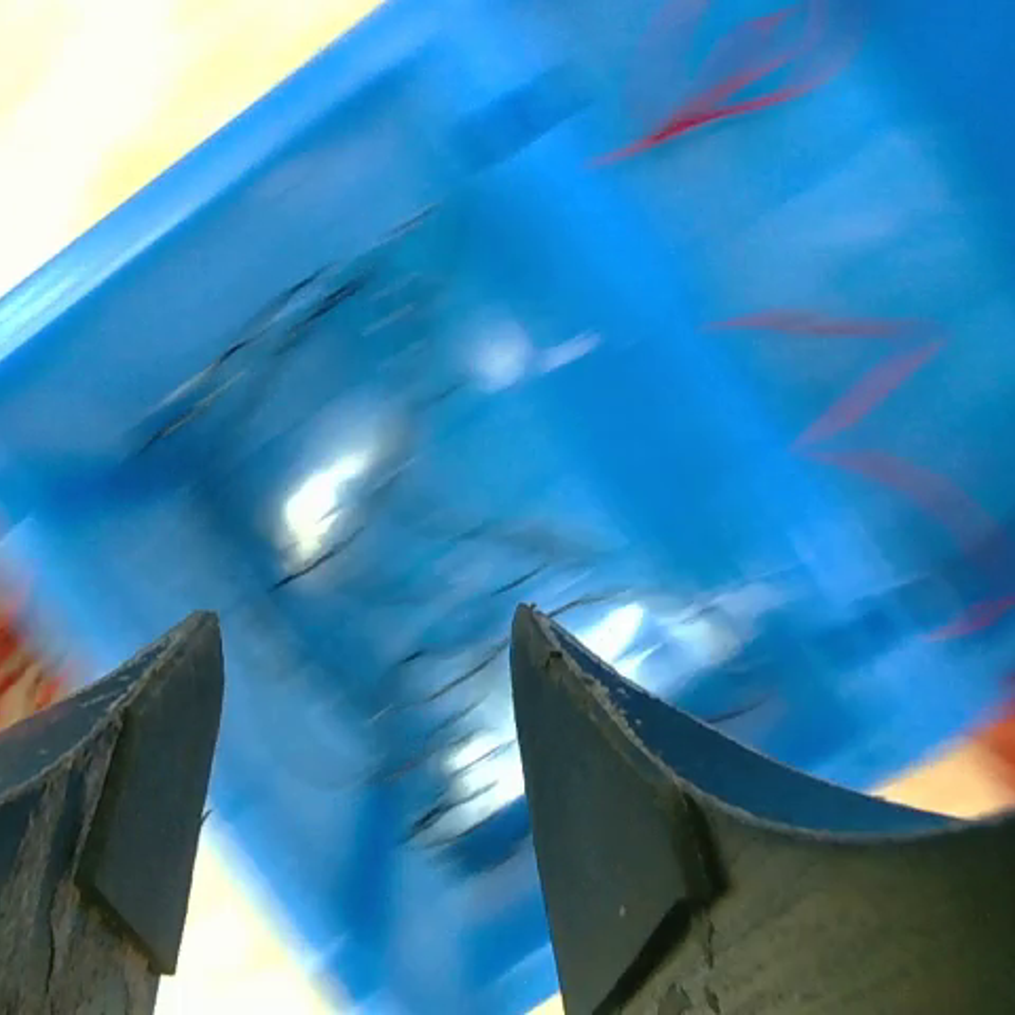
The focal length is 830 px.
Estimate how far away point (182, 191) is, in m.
0.178
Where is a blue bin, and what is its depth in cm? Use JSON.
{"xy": [635, 318], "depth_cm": 17.5}
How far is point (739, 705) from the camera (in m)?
0.273
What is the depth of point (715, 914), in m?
0.061
